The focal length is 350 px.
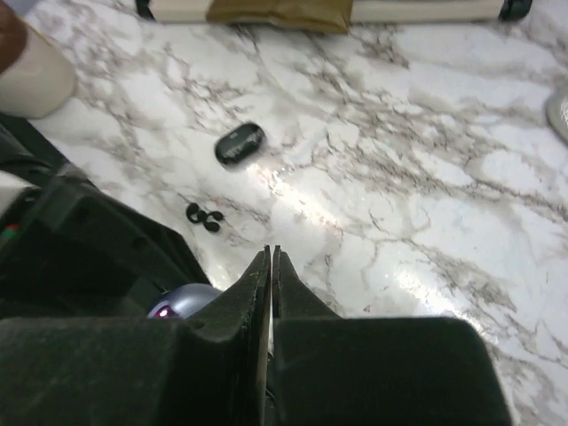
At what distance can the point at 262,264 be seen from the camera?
0.13 meters

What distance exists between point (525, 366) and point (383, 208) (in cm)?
21.5

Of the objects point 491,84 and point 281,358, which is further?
point 491,84

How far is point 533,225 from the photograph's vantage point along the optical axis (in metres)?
0.38

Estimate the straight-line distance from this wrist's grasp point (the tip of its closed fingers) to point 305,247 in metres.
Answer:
0.26

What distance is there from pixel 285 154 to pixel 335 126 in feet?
0.23

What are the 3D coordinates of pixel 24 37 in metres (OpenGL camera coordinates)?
(-0.323, 0.218, -0.424)

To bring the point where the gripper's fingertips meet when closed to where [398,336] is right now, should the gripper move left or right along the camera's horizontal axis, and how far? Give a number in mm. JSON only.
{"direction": "right", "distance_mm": 17}

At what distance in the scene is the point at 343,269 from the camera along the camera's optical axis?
1.307 ft

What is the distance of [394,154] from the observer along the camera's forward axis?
1.371 feet

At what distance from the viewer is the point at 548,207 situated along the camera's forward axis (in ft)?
1.24

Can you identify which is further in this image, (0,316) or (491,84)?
(491,84)

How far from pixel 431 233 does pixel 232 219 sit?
235 millimetres

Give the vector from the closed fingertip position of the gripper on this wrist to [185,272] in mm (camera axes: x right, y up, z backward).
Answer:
(-52, -13, -49)

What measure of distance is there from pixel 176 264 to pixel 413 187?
30.0 centimetres

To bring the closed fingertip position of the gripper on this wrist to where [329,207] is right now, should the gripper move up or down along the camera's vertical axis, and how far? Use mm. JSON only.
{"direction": "up", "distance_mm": 29}

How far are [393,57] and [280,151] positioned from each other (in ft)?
0.62

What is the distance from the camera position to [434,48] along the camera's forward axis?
43.9 centimetres

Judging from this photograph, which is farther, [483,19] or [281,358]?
[483,19]

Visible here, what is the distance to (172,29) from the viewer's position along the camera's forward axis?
19.95 inches

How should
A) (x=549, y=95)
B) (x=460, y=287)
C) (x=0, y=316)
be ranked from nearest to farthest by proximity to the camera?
1. (x=0, y=316)
2. (x=460, y=287)
3. (x=549, y=95)

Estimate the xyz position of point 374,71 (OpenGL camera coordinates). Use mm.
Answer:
(113, 184, -445)

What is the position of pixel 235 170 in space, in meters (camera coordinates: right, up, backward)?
(-0.064, 0.056, -0.444)

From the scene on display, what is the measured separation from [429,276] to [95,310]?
0.33 meters

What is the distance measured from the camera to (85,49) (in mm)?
525

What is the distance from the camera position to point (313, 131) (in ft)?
1.44

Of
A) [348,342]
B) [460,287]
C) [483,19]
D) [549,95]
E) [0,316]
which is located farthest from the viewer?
[483,19]
